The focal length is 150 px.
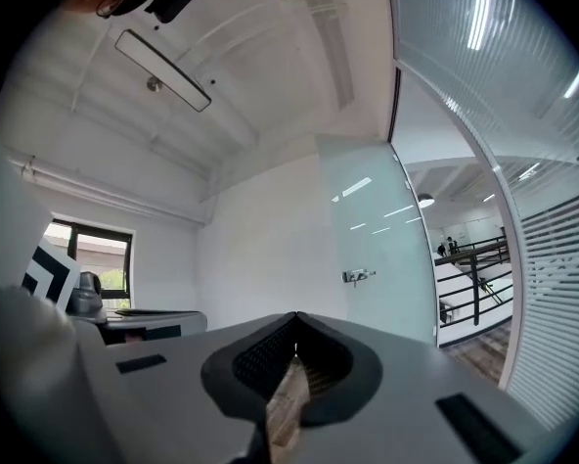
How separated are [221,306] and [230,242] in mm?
947

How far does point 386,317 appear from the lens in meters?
0.873

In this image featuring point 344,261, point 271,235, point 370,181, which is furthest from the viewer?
point 271,235

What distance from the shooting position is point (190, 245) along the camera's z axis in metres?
2.317

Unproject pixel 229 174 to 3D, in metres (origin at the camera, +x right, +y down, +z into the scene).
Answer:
(-1.072, -1.020, 2.476)

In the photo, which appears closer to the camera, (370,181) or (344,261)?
(344,261)

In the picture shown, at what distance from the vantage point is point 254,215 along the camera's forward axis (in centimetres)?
192.9

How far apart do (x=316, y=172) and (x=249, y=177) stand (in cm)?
100.6

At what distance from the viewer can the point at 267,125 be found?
2168mm

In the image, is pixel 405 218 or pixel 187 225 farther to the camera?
pixel 187 225

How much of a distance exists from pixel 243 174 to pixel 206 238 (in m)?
1.187

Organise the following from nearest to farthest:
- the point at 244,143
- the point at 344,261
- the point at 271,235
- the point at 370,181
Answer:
1. the point at 344,261
2. the point at 370,181
3. the point at 271,235
4. the point at 244,143

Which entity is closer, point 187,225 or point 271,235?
point 271,235

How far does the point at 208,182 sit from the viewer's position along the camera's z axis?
270.7 centimetres

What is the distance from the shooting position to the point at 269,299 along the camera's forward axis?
5.321ft

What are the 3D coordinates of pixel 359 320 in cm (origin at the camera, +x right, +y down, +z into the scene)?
(47.5, 60.6, 85.2)

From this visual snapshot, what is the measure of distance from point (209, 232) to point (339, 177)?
209.2 cm

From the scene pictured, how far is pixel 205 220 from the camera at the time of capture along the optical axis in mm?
2309

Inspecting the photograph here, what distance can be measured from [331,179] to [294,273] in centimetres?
101.0

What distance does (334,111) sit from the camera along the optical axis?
1.871m

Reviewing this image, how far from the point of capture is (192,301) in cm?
207.6

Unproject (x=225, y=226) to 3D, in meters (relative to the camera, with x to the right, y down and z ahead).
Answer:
(-0.955, -0.085, 2.128)

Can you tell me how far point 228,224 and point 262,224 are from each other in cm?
61.9
